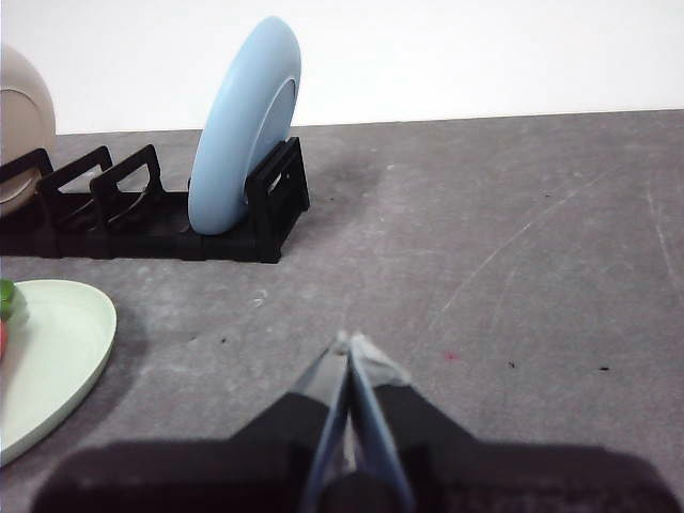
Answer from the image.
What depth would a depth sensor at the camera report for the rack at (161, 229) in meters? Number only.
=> 0.482
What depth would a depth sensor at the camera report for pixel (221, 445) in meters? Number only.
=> 0.057
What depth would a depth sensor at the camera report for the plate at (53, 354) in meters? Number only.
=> 0.343
